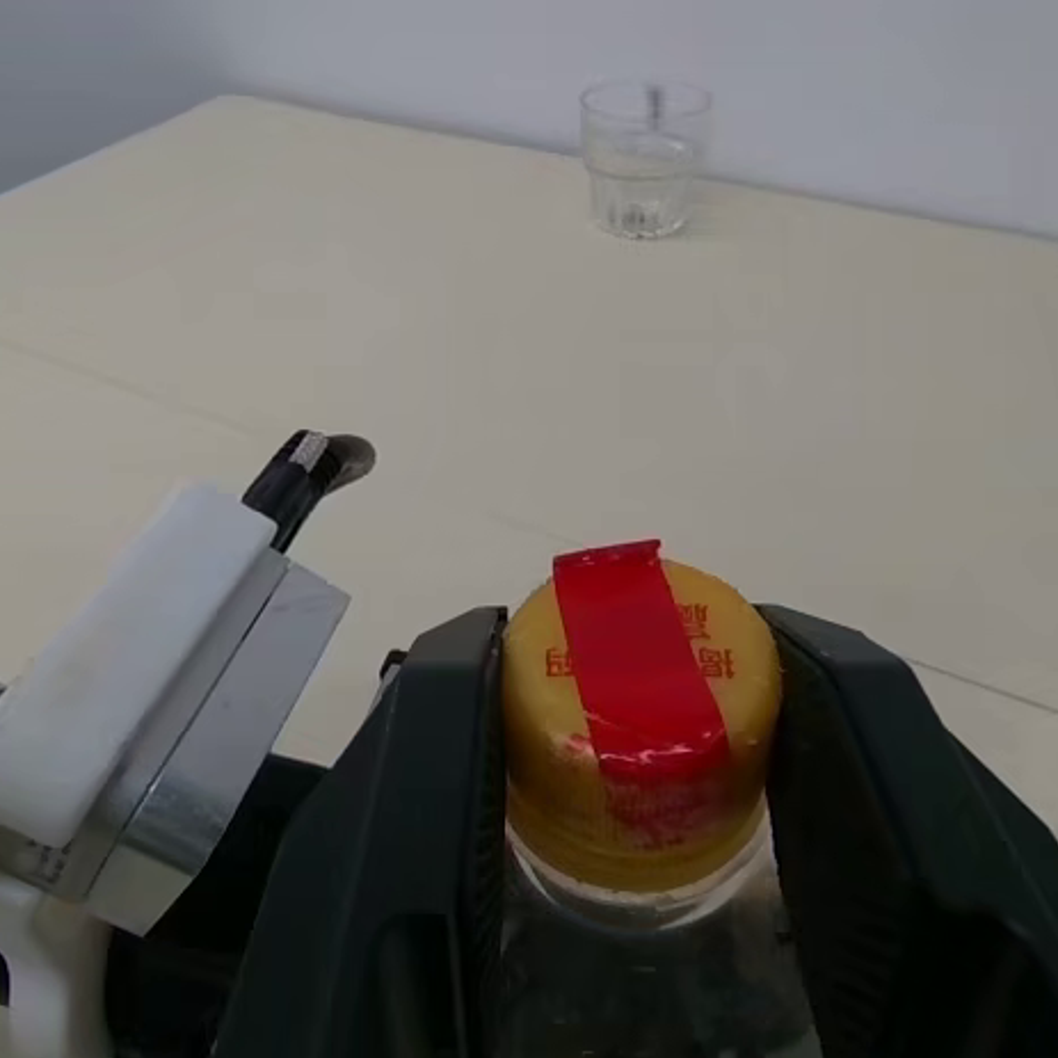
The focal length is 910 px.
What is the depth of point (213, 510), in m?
0.123
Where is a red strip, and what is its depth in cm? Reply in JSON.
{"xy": [640, 654], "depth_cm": 8.3}
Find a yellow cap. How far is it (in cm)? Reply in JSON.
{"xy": [636, 725], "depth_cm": 7.7}
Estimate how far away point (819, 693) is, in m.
0.076
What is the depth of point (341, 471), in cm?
15.0
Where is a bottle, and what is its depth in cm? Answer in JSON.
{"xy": [640, 917], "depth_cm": 9.1}
